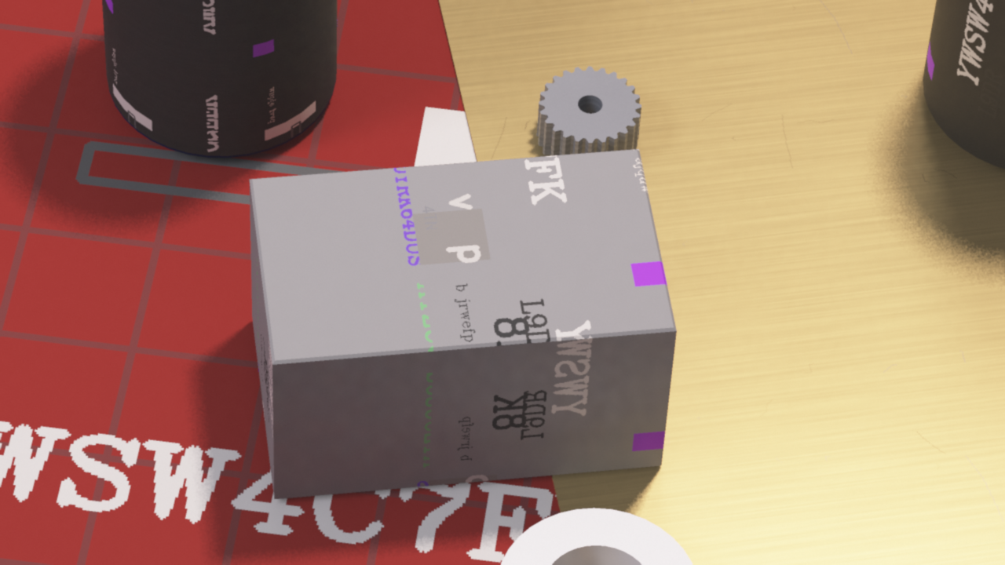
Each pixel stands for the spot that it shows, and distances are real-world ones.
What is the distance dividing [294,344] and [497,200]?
0.080 m

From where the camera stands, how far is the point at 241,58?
1.220 metres

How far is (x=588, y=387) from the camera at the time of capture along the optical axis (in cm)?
115.2

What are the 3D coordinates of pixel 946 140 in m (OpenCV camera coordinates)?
(0.143, -0.046, 1.275)

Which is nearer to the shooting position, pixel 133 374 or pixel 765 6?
pixel 133 374

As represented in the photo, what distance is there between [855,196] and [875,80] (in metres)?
0.051

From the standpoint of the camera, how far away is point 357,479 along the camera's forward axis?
3.844 ft

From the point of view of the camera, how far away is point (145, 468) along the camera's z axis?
3.876 feet

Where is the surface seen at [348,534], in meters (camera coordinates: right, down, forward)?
(-0.046, 0.074, 1.169)

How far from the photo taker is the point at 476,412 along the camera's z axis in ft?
3.787

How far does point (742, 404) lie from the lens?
1204 mm

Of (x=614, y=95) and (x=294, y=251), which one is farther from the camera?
(x=614, y=95)

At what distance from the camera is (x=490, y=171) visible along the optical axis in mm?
1172

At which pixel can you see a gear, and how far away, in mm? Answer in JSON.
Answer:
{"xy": [588, 114], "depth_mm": 1256}

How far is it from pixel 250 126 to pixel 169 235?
43 millimetres

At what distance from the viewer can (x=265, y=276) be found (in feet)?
3.751

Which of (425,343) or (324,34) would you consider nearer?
(425,343)

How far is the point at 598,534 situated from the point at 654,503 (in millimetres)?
37
